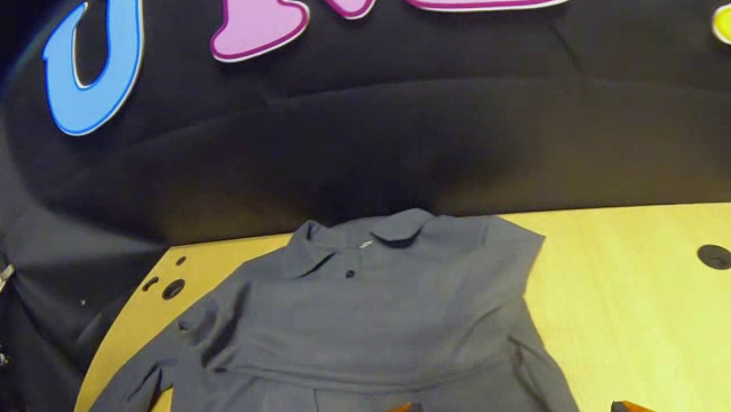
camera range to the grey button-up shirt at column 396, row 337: 13.5 in
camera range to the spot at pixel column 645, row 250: 13.6 in
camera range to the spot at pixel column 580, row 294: 12.8 in
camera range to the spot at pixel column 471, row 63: 13.0 in
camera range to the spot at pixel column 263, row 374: 13.6 in
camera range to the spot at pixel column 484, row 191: 18.2 in
